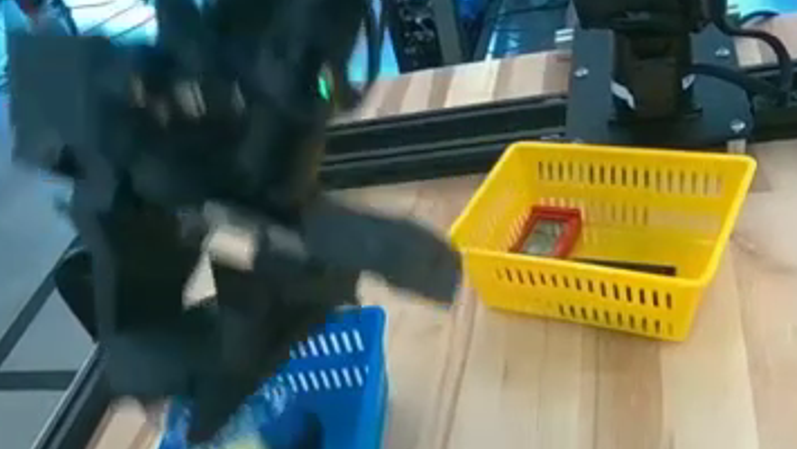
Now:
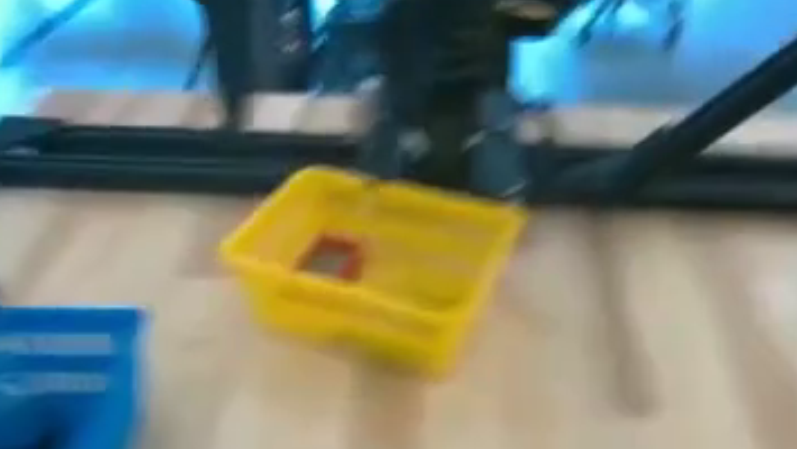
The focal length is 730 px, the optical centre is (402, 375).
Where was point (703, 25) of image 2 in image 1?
out of view
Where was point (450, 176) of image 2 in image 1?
[663, 126]
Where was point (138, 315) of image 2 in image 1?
[380, 315]
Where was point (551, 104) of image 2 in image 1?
[777, 10]
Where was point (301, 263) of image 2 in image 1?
[519, 242]
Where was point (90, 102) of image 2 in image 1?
hidden
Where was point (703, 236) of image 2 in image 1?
out of view
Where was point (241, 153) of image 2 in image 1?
[447, 134]
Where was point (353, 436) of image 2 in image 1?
[594, 412]
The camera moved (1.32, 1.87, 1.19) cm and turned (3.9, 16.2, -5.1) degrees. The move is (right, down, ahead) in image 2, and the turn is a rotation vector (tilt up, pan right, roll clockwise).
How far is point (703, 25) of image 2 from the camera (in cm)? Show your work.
Match in image 1: out of view, so can't triangulate
Depth by eye: about 325.7 cm
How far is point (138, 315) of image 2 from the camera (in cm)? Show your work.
Match in image 1: (380, 315)
Lens distortion: small
With the camera's turn undone = (380, 315) rotated by (-3.9, -16.2, 5.1) degrees = (170, 352)
Shift in y = 352 - 315 = 37 px
Pixels from centre = 352 - 375 = -23 px
Depth = (focal length * move down - pixels from centre * move ahead) / shift = (730 * 1.87 - (-23) * 1.19) / 37 = (1365.1 - (-27.37)) / 37 = 1392.47 / 37 = 37.6 cm
